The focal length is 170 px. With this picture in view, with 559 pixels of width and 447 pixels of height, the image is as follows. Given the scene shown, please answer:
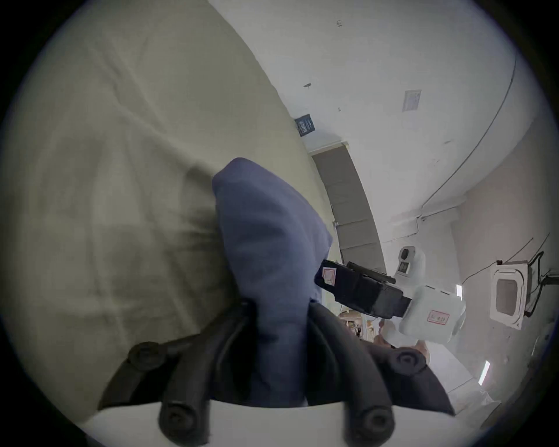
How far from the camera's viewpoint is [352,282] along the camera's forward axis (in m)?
0.170

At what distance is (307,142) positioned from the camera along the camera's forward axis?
4.001ft

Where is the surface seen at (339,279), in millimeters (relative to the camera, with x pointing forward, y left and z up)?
(185, -72, -68)

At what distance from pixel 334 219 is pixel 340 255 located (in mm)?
242

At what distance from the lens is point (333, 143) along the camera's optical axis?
4.042ft

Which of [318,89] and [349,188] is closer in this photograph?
[318,89]

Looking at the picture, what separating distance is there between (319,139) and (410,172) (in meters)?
1.652

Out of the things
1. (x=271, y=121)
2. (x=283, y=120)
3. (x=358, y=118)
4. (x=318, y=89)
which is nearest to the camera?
(x=271, y=121)

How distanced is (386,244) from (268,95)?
5.431 metres

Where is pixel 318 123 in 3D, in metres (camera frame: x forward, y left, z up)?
(1.036, -0.276, 0.730)

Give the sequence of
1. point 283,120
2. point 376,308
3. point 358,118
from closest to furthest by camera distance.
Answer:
point 376,308 < point 283,120 < point 358,118

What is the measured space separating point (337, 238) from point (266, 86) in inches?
35.09

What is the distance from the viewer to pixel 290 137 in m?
0.566

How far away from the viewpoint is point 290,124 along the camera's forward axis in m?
0.687

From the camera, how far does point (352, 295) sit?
0.548 feet

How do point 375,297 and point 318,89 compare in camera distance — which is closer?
point 375,297

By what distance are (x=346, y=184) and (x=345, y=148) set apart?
0.340 m

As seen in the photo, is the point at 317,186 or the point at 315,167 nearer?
the point at 317,186

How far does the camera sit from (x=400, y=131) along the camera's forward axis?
3.596 feet

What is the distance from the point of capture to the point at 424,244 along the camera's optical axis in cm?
381.0

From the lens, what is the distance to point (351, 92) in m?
0.769

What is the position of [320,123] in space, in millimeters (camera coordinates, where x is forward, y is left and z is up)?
(1039, -293, 731)

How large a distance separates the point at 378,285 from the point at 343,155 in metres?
1.241
